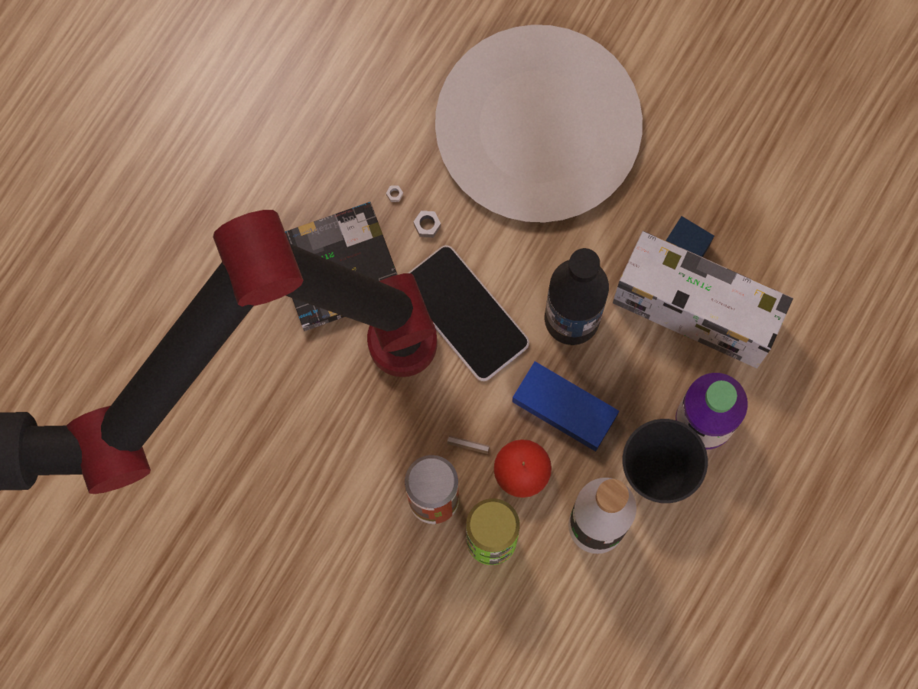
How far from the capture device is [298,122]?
213.5cm

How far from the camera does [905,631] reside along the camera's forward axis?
6.602 ft

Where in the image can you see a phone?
[468, 314]

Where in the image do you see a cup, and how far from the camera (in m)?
[665,461], 2.048 m

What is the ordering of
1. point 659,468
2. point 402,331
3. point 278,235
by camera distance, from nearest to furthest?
point 278,235
point 402,331
point 659,468

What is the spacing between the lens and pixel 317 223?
82.06 inches

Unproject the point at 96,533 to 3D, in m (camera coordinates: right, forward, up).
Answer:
(-0.382, 2.038, -0.199)

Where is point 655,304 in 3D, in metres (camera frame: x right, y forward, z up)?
(0.205, 2.013, 0.042)

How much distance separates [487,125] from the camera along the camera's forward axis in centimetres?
212.8

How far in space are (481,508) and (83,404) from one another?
463 millimetres

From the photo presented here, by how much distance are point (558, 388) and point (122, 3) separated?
0.655 metres

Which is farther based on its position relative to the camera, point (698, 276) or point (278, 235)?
point (698, 276)

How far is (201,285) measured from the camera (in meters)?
2.096

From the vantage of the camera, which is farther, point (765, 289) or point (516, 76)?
point (516, 76)

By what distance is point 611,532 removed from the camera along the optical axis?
1886 millimetres

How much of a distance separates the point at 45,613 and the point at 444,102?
693mm

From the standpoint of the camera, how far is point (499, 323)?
2.076 meters

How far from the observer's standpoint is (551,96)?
2.135m

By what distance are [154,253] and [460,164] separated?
34.7cm
